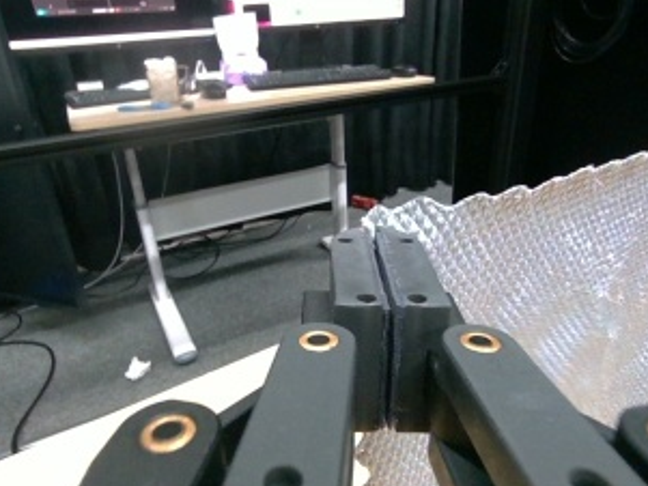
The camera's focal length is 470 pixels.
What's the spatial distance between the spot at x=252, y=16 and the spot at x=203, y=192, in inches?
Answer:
23 in
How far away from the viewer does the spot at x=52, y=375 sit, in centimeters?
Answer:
136 cm
